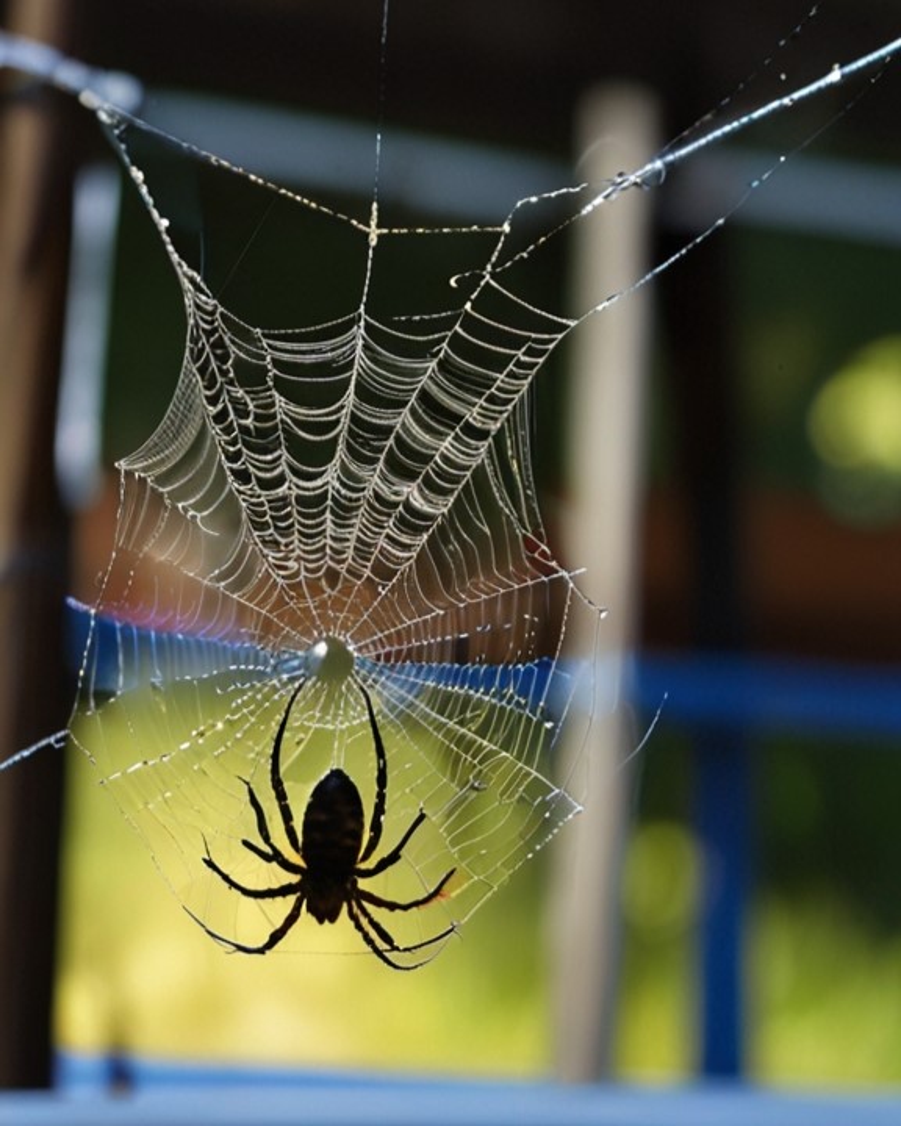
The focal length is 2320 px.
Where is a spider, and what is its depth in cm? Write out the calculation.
Position in the image: (330, 854)
Opposite edges: (293, 692), (387, 964)
Size in pixels = √((387 − 293)² + (964 − 692)²) = 288 px
Actual size ≈ 4.9 cm
Depth = focal length × actual size ÷ size in pixels = 2320 × 4.9 ÷ 288 = 39.5 cm
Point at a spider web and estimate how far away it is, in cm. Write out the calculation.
Position in the image: (337, 557)
Opposite edges: (324, 207), (343, 945)
Size in pixels = √((343 − 324)² + (945 − 207)²) = 738 px
Actual size ≈ 14.5 cm
Depth = focal length × actual size ÷ size in pixels = 2320 × 14.5 ÷ 738 = 45.6 cm
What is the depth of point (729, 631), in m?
0.689
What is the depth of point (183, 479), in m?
0.446
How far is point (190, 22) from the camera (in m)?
0.560
